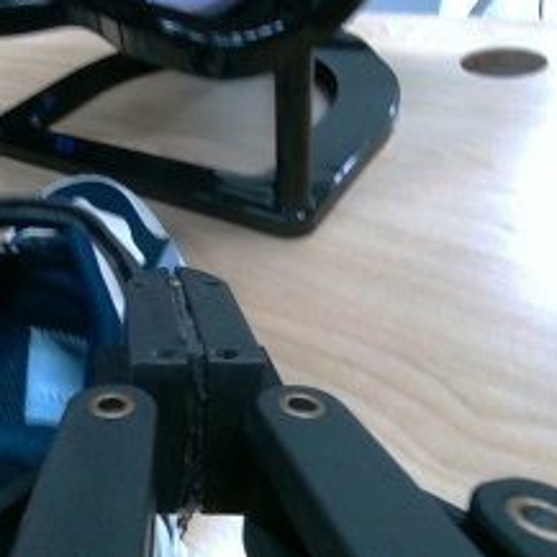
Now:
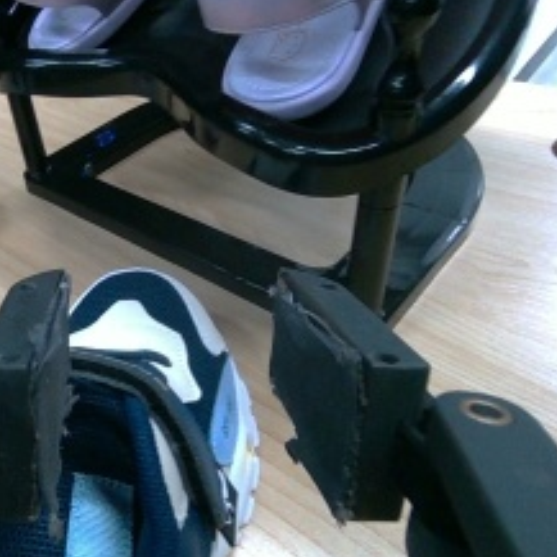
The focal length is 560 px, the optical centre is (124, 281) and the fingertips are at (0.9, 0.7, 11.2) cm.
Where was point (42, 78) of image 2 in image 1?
out of view
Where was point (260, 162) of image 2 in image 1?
[185, 60]
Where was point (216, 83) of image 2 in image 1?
out of view
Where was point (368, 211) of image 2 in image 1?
[285, 97]
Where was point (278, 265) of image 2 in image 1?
[218, 179]
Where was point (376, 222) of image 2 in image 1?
[293, 106]
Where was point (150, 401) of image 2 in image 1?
[89, 228]
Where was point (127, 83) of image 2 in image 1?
[58, 15]
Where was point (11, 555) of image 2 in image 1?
out of view
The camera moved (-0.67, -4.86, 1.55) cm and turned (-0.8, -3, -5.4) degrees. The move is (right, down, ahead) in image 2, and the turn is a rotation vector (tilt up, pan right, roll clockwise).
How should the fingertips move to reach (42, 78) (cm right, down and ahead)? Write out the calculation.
Match in image 1: out of view, so can't triangulate
Estimated depth ≈ 30.4 cm
Right of the camera = (x - centre x) · depth / focal length = (42 - 124) · 30.4 / 560 = -4.5 cm
Down from the camera = (y - centre y) · depth / focal length = (78 - 281) · 30.4 / 560 = -11.0 cm
From the fingertips = (right, down, depth) - fingertips = (-4.5, -11.0, 30.4) - (0.9, 0.7, 11.2) = (-5.4, -11.7, 19.2) cm
Between the fingers? no
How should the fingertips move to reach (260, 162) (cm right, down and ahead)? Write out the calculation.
Match in image 1: (185, 60)
Lens distortion: small
Corrected for the turn = (185, 60) rotated by (0.8, 3, 5.4) degrees = (237, 57)
Parallax in y = 57 - 162 = -105 px
Pixels from centre = 57 - 281 = -224 px
Depth = (focal length · move down - pixels from centre · move ahead) / parallax = (560 · (-4.86) - (-224) · 1.55) / (-105) = (-2721.6 - (-347.2)) / (-105) = -2374.4 / (-105) = 22.6 cm
Right of the camera = (x - centre x) · depth / focal length = (260 - 124) · 22.6 / 560 = 5.5 cm
Down from the camera = (y - centre y) · depth / focal length = (162 - 281) · 22.6 / 560 = -4.8 cm
From the fingertips = (right, down, depth) - fingertips = (5.5, -4.8, 22.6) - (0.9, 0.7, 11.2) = (4.6, -5.5, 11.4) cm
Between the fingers? no
